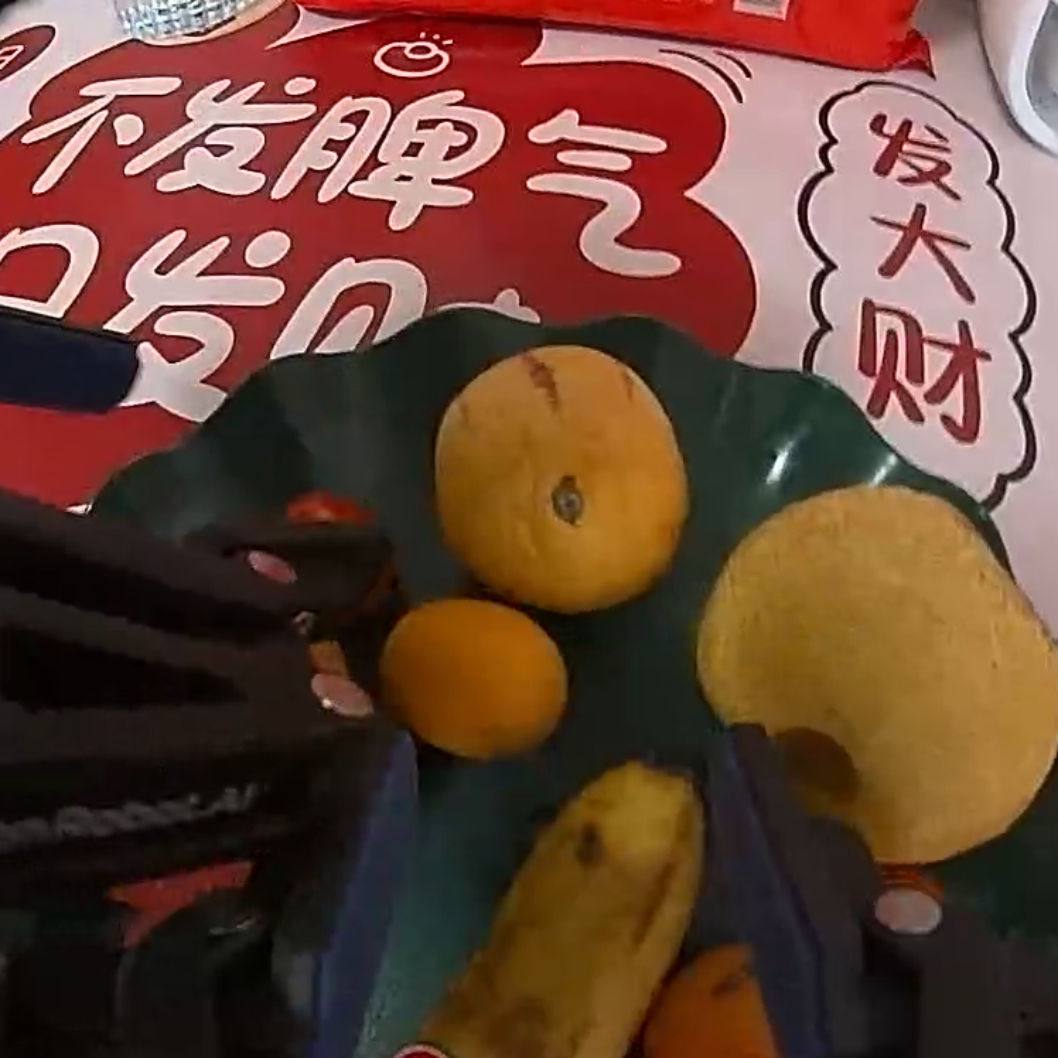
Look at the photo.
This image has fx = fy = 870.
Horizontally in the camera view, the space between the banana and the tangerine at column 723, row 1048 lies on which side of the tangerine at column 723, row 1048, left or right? Left.
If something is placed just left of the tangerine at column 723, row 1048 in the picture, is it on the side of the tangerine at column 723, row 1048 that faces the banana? Yes.
